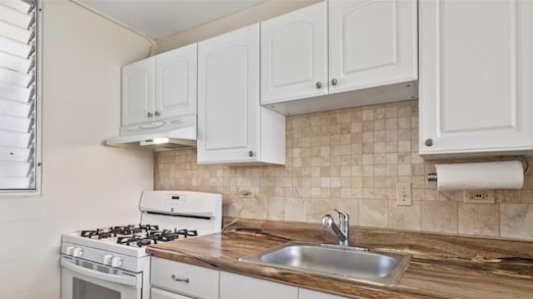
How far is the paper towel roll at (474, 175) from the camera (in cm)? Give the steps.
Edge pixels: (436, 176), (524, 174)
Actual size ≈ 35.7 cm
Apparent size = √((524 − 436)² + (176 − 174)²) = 88 px
Focal length ≈ 320 px
Distance from the camera = focal length × actual size / apparent size = 320 × 35.7 / 88 = 129.8 cm
